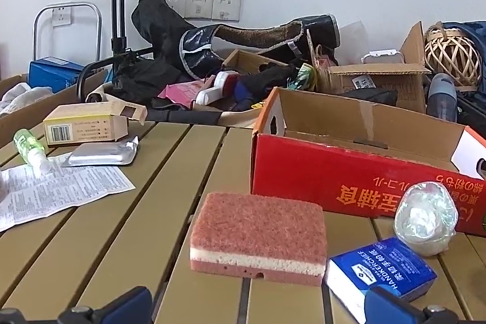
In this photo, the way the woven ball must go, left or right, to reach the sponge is left.
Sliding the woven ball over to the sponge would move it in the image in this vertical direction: down.
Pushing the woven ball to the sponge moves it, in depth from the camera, closer
